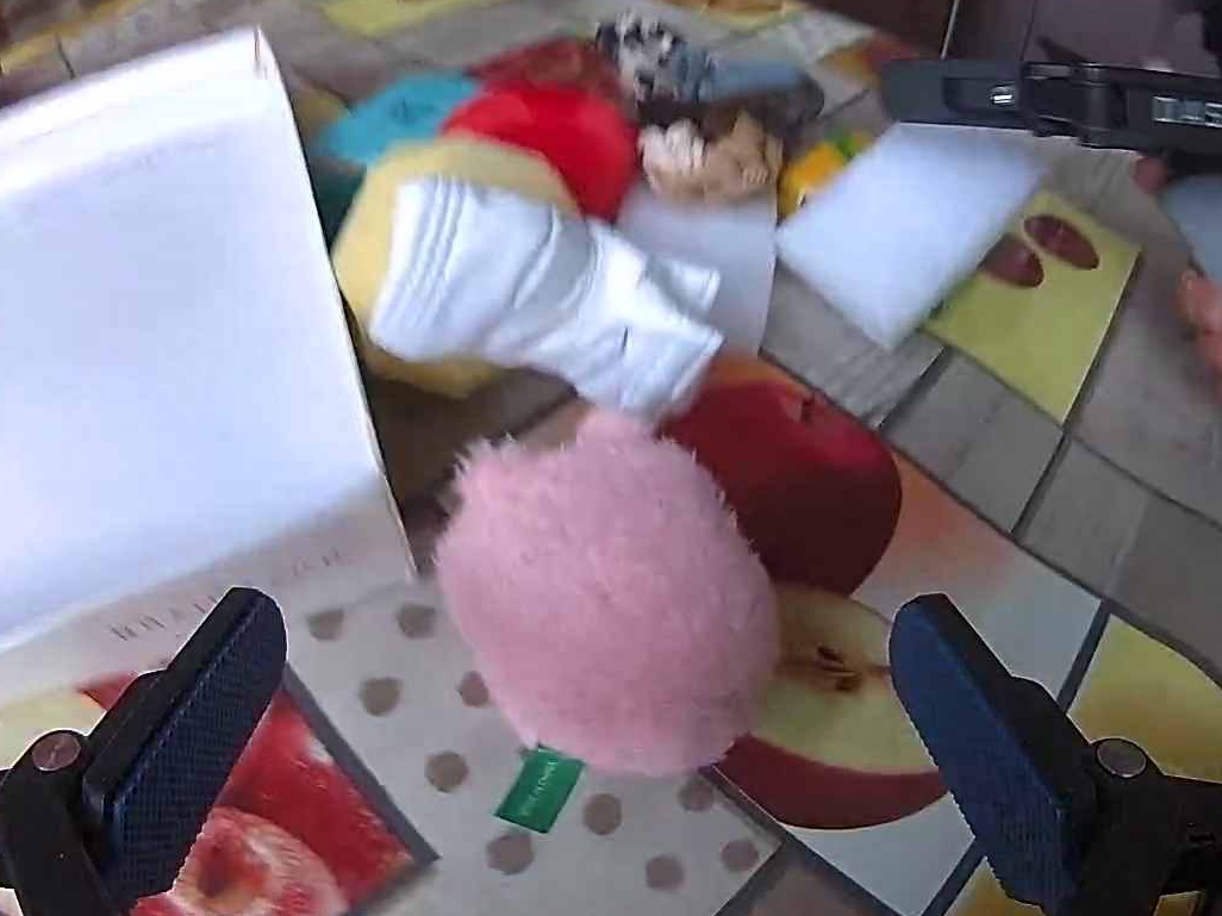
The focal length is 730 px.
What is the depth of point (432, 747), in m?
0.14
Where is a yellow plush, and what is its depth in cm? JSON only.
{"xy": [360, 254], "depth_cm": 17.9}
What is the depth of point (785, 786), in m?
0.14
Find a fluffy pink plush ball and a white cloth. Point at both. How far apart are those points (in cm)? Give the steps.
Fluffy pink plush ball: pixel (611, 603), depth ≈ 12.6 cm
White cloth: pixel (492, 275), depth ≈ 15.7 cm
Difference in the image plane ≈ 6.8 cm
Depth difference = 15.7 - 12.6 = 3.1 cm
Distance = √(difference in the image plane² + depth difference²) = √(6.8² + 3.1²) = 7.5 cm
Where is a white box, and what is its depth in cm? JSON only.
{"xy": [75, 346], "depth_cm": 21.4}
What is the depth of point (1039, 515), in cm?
18.6
